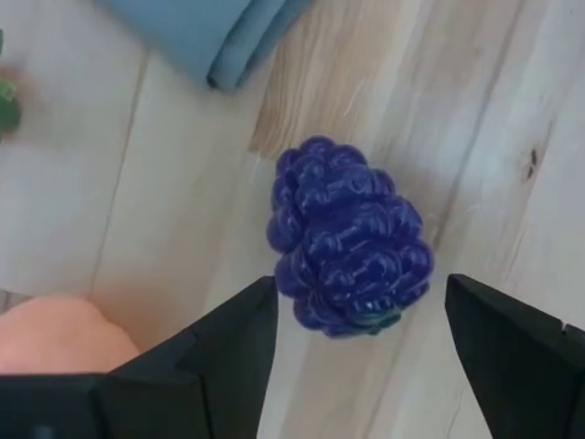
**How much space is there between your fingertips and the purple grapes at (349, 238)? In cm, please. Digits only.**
1.5

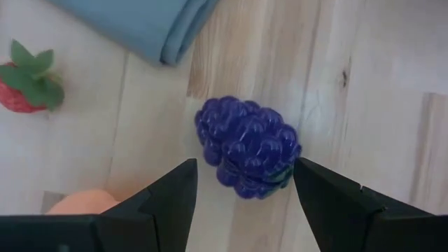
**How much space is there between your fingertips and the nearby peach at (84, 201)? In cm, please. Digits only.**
9.8

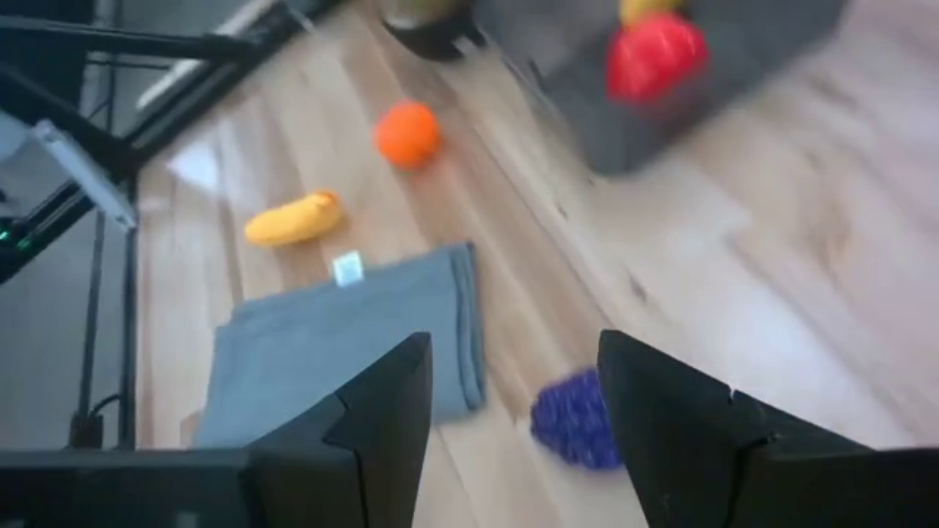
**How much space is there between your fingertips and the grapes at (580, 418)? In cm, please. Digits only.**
12.9

